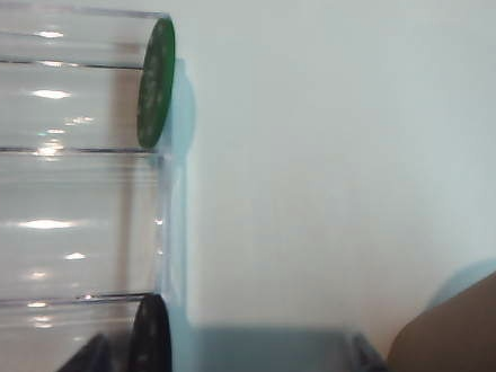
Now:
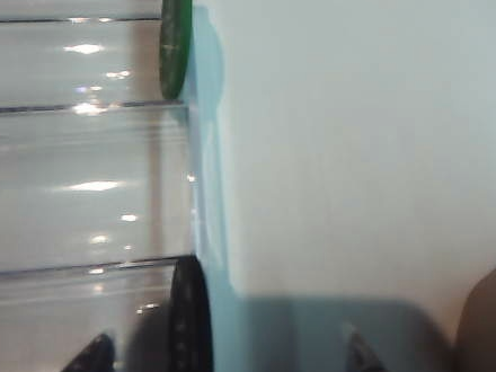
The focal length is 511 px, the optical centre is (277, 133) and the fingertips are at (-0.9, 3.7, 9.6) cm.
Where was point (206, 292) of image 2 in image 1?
[168, 326]
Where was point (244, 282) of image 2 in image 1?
[199, 316]
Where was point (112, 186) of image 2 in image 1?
[84, 223]
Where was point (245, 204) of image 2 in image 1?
[206, 245]
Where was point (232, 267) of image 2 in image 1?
[190, 302]
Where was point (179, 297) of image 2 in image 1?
[143, 331]
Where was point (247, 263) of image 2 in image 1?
[204, 298]
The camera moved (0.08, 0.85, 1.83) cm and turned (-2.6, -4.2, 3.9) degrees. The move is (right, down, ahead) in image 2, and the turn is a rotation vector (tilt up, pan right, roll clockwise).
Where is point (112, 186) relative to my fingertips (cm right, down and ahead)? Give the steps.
Same point in image 1: (84, 223)
Lens distortion: small
Corrected for the turn = (84, 223) rotated by (2.6, 4.2, -3.9) degrees = (132, 209)
Shift in y = 209 − 186 = 23 px
Pixels from centre = 209 − 133 = 76 px
Depth = (focal length × move down − pixels from centre × move ahead) / shift = (511 × 0.85 − 76 × 1.83) / 23 = (434.35 − 139.08) / 23 = 295.27 / 23 = 12.8 cm
Right of the camera = (x − centre x) × depth / focal length = (112 − 277) × 12.8 / 511 = -4.1 cm
Down from the camera = (y − centre y) × depth / focal length = (186 − 133) × 12.8 / 511 = 1.3 cm
Offset = (right, down, depth) − fingertips = (-4.1, 1.3, 12.8) − (-0.9, 3.7, 9.6) = (-3.2, -2.4, 3.2) cm
Between the fingers? no
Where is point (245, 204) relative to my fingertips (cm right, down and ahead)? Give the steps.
Same point in image 1: (206, 245)
Lens distortion: small
Corrected for the turn = (206, 245) rotated by (2.6, 4.2, -3.9) degrees = (251, 223)
Shift in y = 223 − 204 = 19 px
Pixels from centre = 223 − 133 = 90 px
Depth = (focal length × move down − pixels from centre × move ahead) / shift = (511 × 0.85 − 90 × 1.83) / 19 = (434.35 − 164.7) / 19 = 269.65 / 19 = 14.2 cm
Right of the camera = (x − centre x) × depth / focal length = (245 − 277) × 14.2 / 511 = -0.9 cm
Down from the camera = (y − centre y) × depth / focal length = (204 − 133) × 14.2 / 511 = 2.0 cm
Offset = (right, down, depth) − fingertips = (-0.9, 2.0, 14.2) − (-0.9, 3.7, 9.6) = (0.0, -1.7, 4.6) cm
Between the fingers? no
